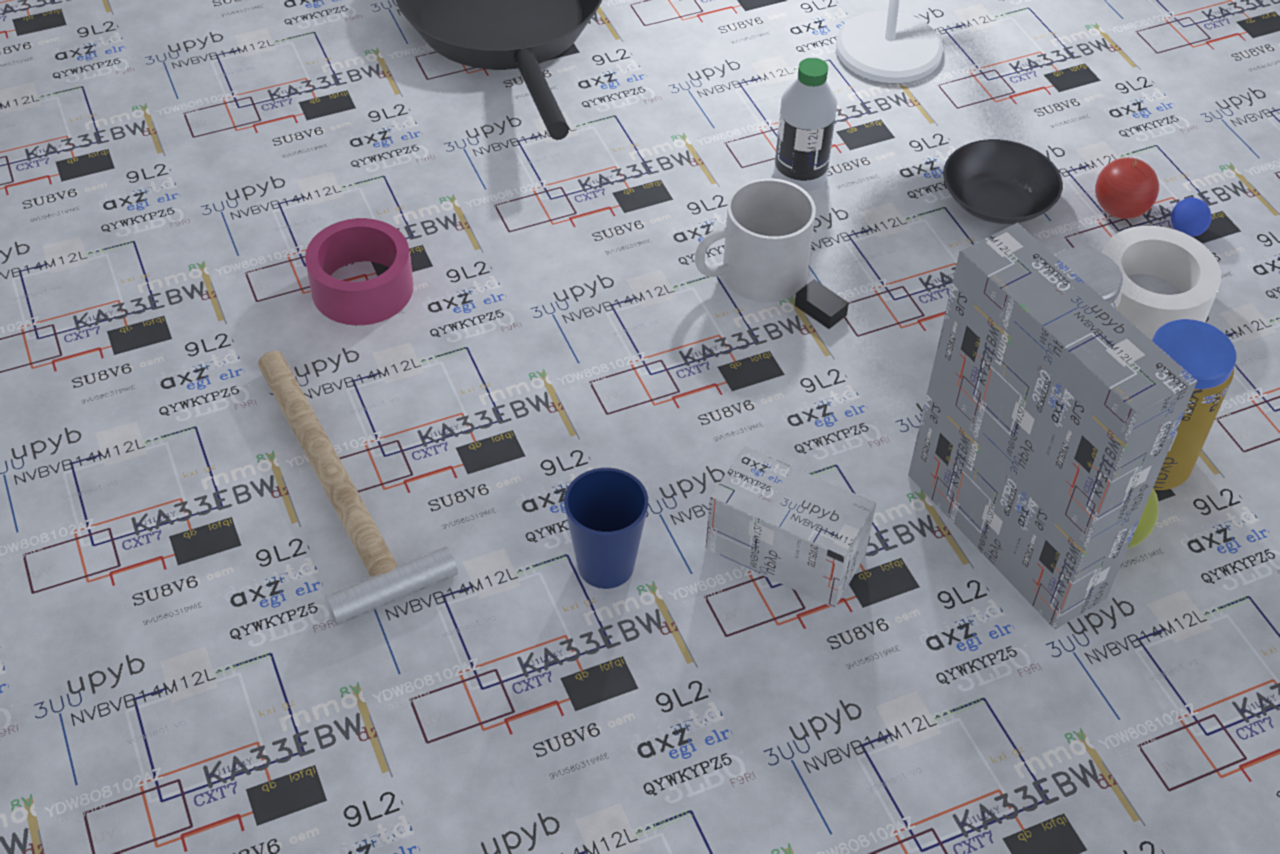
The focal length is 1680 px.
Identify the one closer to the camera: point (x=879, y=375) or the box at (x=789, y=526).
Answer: box at (x=789, y=526)
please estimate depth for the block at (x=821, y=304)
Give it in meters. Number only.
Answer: 1.63
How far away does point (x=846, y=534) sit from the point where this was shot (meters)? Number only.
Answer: 1.38
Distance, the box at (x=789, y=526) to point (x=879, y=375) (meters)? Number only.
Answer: 0.27
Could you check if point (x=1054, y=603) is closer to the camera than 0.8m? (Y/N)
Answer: N
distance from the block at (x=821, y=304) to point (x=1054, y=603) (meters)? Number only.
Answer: 0.39
